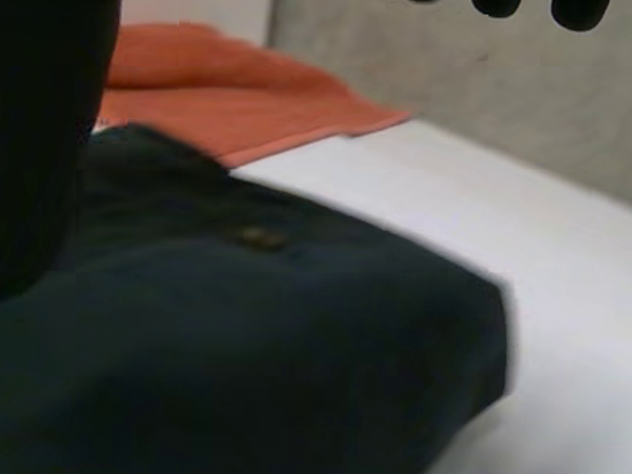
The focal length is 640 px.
The z-distance from the camera to the spot at x=542, y=179 is 26.5 inches.
From where the picture was taken, the spot at x=623, y=55 is about 23.8 inches away.
Of the spot at x=205, y=131 and the spot at x=623, y=291, the camera is closer to the spot at x=623, y=291.
From the lens, the spot at x=305, y=149 is about 24.1 inches away.
Taking depth into account, the spot at x=305, y=149 and the spot at x=419, y=182 are 4.5 inches apart.
The spot at x=310, y=157 appears at a camera distance of 23.3 inches.
